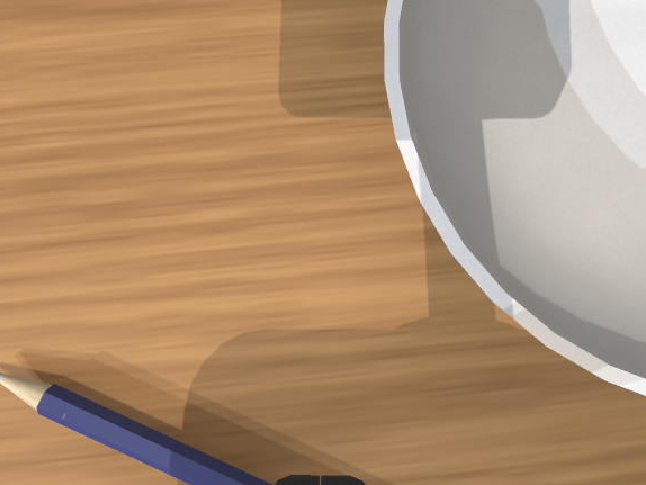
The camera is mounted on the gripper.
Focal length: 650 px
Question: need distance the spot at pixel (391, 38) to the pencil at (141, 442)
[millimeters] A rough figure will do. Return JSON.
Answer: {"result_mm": 102}

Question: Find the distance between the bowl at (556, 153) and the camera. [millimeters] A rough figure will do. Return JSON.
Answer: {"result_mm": 161}

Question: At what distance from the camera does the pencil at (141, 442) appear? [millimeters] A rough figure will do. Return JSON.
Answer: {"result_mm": 145}

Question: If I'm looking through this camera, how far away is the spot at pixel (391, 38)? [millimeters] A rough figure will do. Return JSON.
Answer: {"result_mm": 130}

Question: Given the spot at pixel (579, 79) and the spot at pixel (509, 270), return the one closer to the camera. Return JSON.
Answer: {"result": "spot at pixel (509, 270)"}

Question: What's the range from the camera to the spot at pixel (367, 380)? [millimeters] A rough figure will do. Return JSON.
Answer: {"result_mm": 155}

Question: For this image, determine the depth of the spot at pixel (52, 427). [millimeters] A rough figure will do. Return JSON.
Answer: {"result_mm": 151}

